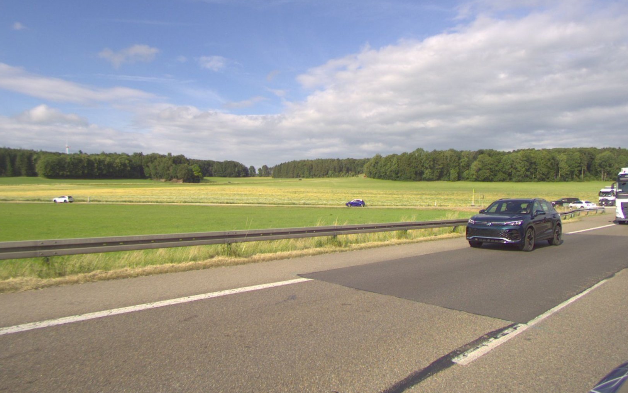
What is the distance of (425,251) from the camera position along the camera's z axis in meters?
11.7

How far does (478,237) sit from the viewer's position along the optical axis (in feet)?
41.4

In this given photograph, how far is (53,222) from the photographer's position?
137 feet

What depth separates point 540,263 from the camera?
9517 millimetres

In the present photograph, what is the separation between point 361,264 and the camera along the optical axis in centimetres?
924

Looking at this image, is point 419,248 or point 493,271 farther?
point 419,248

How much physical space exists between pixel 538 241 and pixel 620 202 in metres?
17.9

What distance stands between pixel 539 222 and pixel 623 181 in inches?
840

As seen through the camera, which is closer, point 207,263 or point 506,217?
point 207,263

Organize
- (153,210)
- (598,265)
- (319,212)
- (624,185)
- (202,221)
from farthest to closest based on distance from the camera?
(153,210) → (319,212) → (202,221) → (624,185) → (598,265)

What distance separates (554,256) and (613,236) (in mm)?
8715

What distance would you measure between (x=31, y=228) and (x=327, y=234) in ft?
118

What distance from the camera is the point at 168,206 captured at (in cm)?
7811

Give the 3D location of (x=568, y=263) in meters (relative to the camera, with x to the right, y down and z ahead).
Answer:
(6.12, 1.56, 9.54)

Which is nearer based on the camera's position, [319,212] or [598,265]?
[598,265]

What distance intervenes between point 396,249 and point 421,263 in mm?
2852

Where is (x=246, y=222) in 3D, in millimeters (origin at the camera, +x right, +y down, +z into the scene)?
(-7900, 2822, 44099)

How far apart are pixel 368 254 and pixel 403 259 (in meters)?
1.14

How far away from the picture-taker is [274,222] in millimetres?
44265

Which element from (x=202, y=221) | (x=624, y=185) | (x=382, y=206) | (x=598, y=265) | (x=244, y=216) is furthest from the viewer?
(x=382, y=206)

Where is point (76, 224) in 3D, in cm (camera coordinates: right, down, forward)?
(-2528, 285, 3954)

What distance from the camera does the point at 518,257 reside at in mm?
10399

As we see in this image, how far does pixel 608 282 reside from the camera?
7301mm
